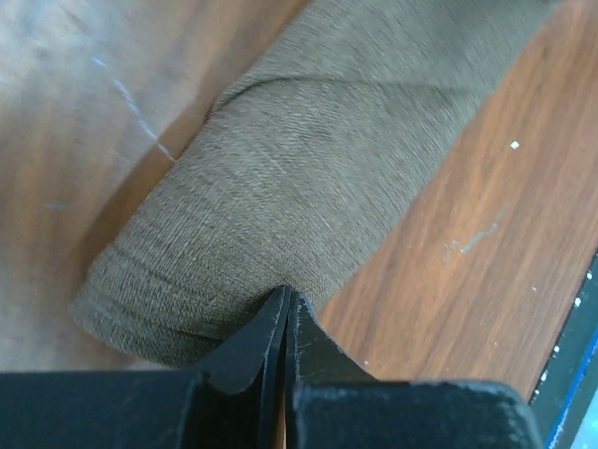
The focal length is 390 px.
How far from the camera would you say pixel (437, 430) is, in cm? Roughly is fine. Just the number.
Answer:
3
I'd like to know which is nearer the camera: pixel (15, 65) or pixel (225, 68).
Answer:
pixel (15, 65)
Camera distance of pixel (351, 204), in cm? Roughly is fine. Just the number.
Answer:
14
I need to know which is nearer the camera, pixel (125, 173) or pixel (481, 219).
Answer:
pixel (125, 173)
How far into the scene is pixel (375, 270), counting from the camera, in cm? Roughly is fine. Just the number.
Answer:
18
